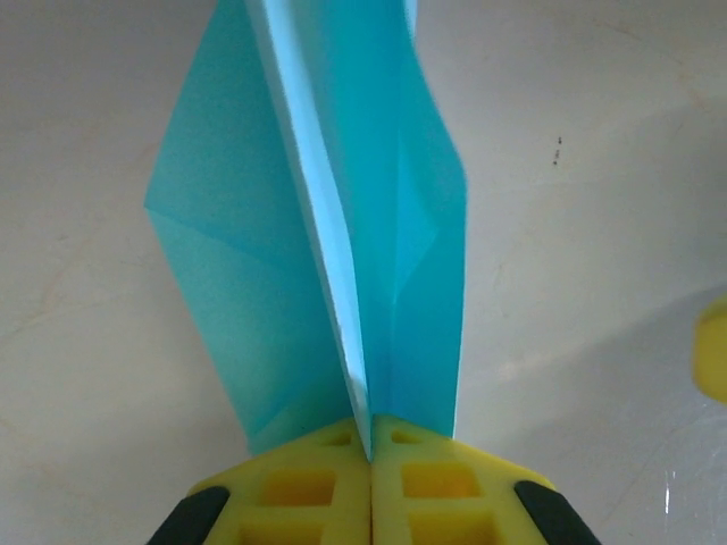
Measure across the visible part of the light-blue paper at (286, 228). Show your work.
Real span ~ 7.1 cm
Edge pixels: (156, 228), (464, 228)
Span in pixels = 464 - 156 = 308 px
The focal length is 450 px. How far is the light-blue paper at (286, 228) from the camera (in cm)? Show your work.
Depth = focal length * real span / span in pixels = 450 * 7.1 / 308 = 10.4 cm
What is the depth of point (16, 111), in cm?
9.0
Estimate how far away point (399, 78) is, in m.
0.100
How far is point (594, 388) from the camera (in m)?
0.121
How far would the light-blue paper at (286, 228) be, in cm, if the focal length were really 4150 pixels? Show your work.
Depth = focal length * real span / span in pixels = 4150 * 7.1 / 308 = 95.7 cm
